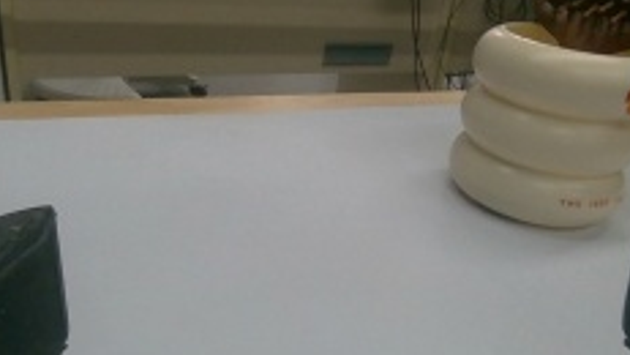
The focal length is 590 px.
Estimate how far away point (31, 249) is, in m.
0.08
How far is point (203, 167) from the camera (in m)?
0.37
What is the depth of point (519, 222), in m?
0.34
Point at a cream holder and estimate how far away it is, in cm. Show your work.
Position in the image: (555, 102)
Edge pixels: (533, 223), (574, 51)
Span in the image = √((574 - 533)² + (223 - 51)²) = 177 px
True span ≈ 9.5 cm
Distance from the camera = focal length · true span / span in the image = 590 · 9.5 / 177 = 31.7 cm
